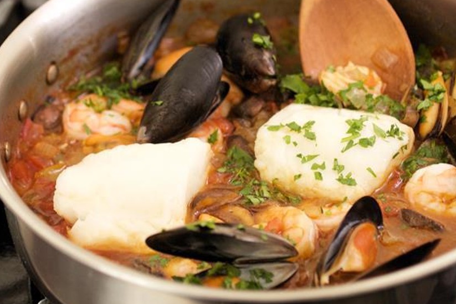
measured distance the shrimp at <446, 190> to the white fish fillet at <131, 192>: 15 cm
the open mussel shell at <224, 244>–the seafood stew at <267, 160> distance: 10 cm
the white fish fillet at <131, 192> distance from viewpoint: 62 cm
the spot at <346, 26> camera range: 72 cm
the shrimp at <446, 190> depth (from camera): 63 cm
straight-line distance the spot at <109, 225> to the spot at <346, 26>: 20 cm
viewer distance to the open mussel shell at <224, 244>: 57 cm
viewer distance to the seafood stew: 66 cm
